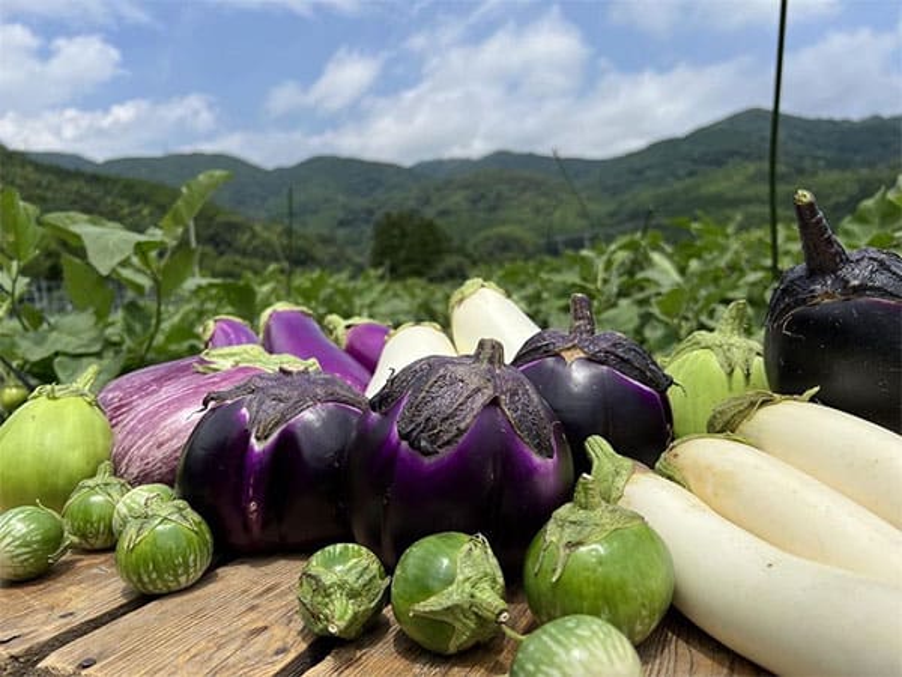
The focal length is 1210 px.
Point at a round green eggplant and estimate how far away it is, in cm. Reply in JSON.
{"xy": [448, 591], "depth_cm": 50.3}
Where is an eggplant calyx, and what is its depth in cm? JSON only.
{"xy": [463, 400], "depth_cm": 56.1}
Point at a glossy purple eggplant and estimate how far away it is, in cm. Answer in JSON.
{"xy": [457, 456], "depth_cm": 55.3}
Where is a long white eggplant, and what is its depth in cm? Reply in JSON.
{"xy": [408, 351], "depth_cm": 78.9}
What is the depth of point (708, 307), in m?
1.077
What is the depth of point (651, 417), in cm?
63.3
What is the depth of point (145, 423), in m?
0.713
